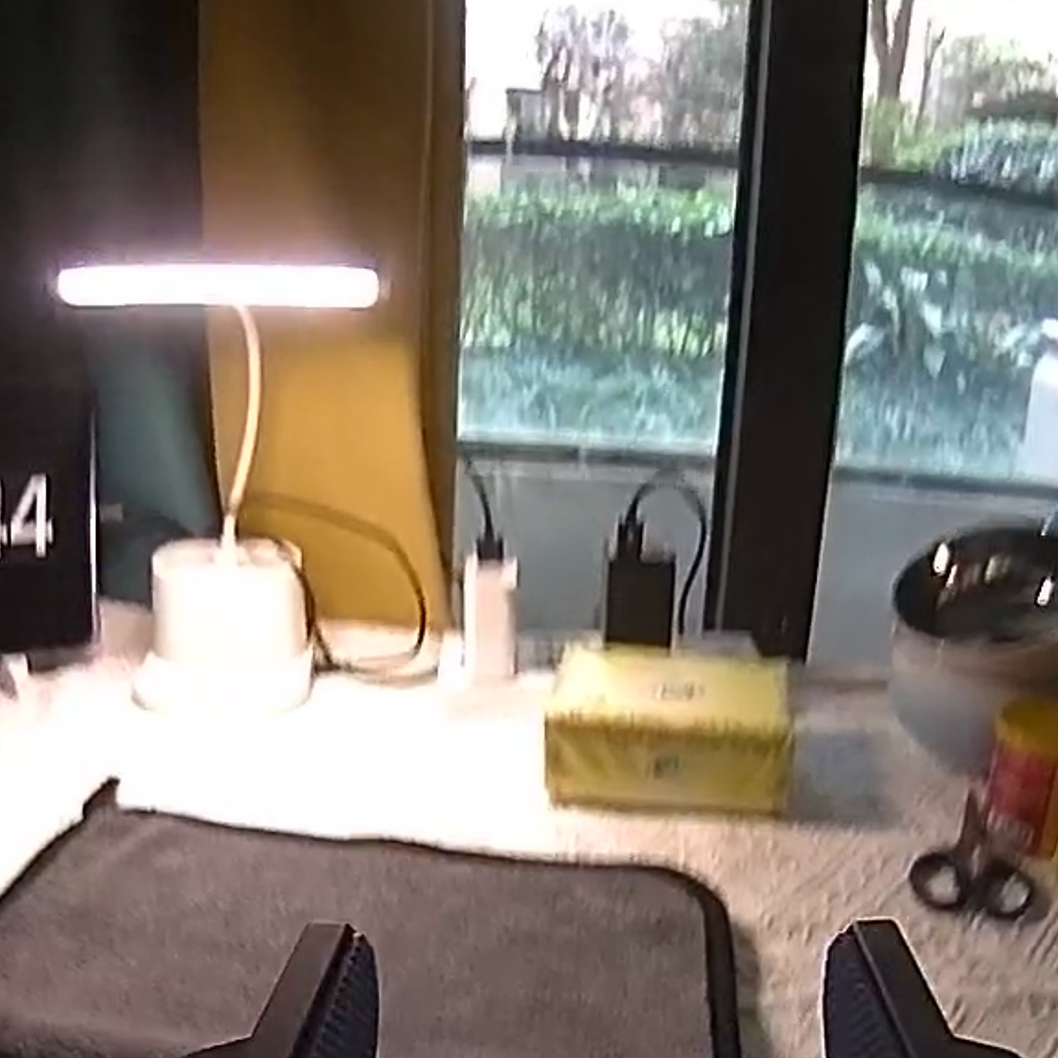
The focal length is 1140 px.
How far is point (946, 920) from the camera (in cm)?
47.1
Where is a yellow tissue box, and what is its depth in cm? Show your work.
Position in the image: (639, 727)
Opposite edges: (544, 722), (792, 737)
Apparent size = sqrt((792 - 544)^2 + (737 - 722)^2) = 248 px
Physical size ≈ 11.8 cm
Depth = focal length * physical size / apparent size = 1140 * 11.8 / 248 = 54.2 cm
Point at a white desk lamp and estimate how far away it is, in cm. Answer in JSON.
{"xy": [230, 602], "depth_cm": 63.8}
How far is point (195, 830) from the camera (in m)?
0.491
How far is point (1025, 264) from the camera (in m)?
2.296
